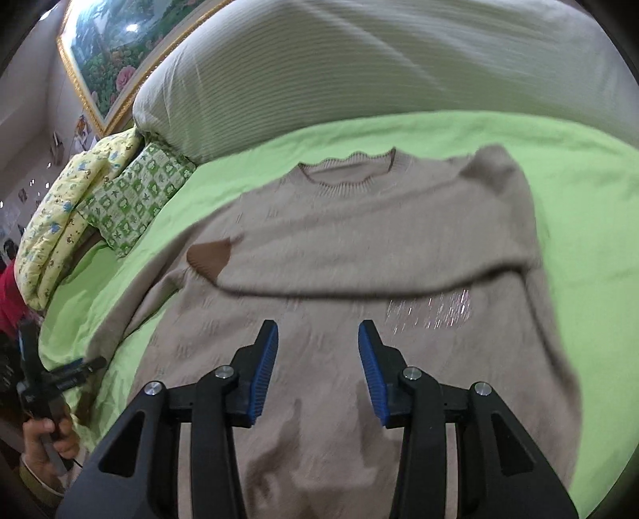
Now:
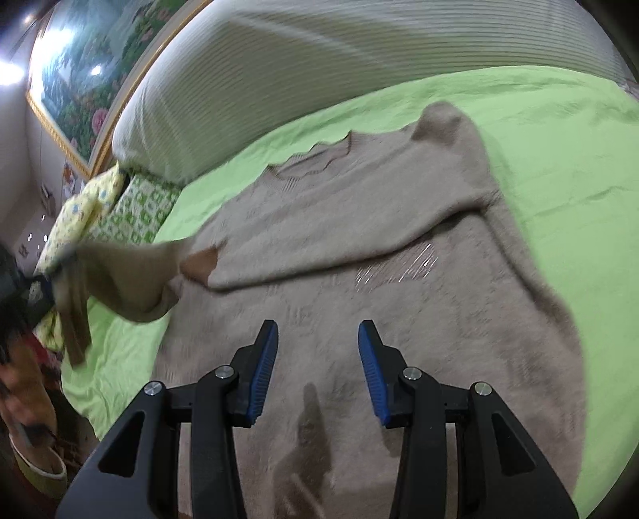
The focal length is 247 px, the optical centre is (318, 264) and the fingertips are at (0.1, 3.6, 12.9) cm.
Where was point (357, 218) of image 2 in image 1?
[394, 248]
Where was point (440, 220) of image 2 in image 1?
[482, 273]
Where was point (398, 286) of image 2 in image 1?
[431, 332]
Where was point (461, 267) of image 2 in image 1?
[494, 325]
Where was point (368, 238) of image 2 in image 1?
[405, 273]
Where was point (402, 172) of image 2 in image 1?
[446, 209]
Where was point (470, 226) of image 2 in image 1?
[509, 285]
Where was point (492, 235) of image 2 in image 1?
[527, 299]
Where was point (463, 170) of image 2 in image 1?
[509, 225]
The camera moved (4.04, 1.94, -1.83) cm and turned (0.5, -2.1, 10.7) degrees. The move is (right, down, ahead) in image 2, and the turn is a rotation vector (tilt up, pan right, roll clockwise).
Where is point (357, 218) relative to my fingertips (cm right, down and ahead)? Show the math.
Match in image 1: (394, 248)
Lens distortion: small
With the camera's turn undone = (394, 248) rotated by (-0.5, 2.1, -10.7) degrees = (400, 235)
Parallax in x = 400 - 357 = 43 px
Pixels from centre = 400 - 318 = 82 px
Depth = (focal length · move right - pixels from centre · move ahead) / parallax = (247 · 4.04 - 82 · (-1.83)) / 43 = (997.88 - (-150.06)) / 43 = 1147.94 / 43 = 26.7 cm
Right of the camera = (x - centre x) · depth / focal length = (357 - 318) · 26.7 / 247 = 4.2 cm
Down from the camera = (y - centre y) · depth / focal length = (218 - 264) · 26.7 / 247 = -5.0 cm
From the fingertips = (right, down, depth) - fingertips = (4.2, -5.0, 26.7) - (0.1, 3.6, 12.9) = (4.1, -8.6, 13.8) cm
Would closing now pinch that exact spot? no
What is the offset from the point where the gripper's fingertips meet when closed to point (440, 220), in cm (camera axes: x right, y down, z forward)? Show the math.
Match in image 1: (482, 273)
Lens distortion: too large to triangulate
Depth by eye ≈ 19.5 cm
Right of the camera ≈ 10.7 cm
Down from the camera ≈ -3.8 cm
From the fingertips = (right, down, depth) - fingertips = (10.7, -3.8, 19.5) - (0.1, 3.6, 12.9) = (10.6, -7.4, 6.6) cm
Would closing now pinch that exact spot? no
